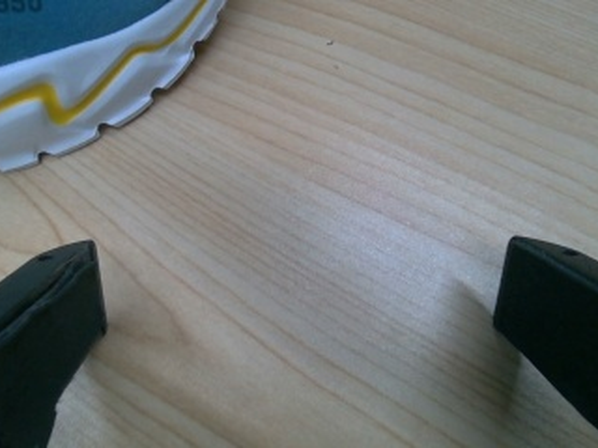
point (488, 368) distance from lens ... 96 mm
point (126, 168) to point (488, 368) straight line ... 105 mm
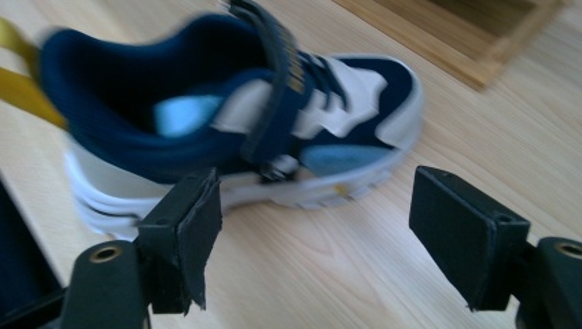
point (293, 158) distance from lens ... 159 mm
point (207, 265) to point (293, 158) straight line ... 79 mm
